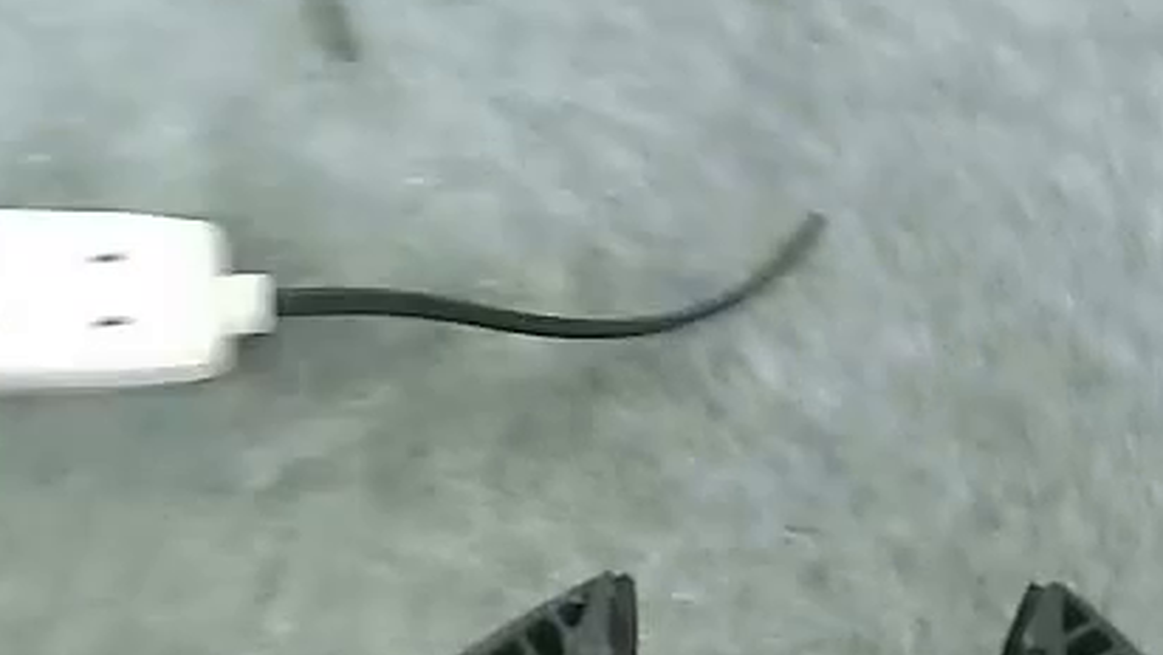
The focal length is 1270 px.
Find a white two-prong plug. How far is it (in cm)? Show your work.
Location: (38, 297)
Opposite edges: (84, 213), (84, 388)
Size in pixels = 388 - 213 = 175 px
Physical size ≈ 3.2 cm
Distance = focal length * physical size / size in pixels = 1270 * 3.2 / 175 = 23.2 cm
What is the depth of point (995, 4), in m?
0.321
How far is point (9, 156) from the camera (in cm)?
24.4
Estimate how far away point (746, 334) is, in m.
0.285
